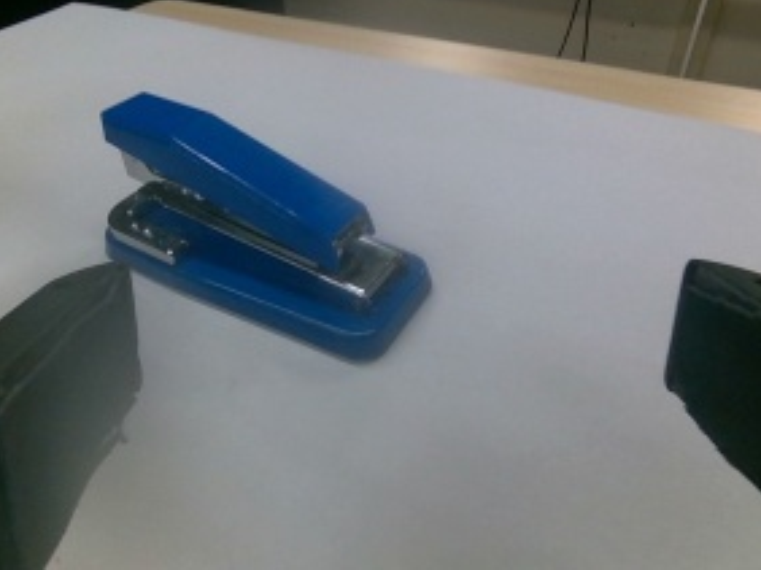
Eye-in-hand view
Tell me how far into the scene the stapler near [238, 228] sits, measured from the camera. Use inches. 8.5 inches
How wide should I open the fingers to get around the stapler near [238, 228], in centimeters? 5.7 centimeters
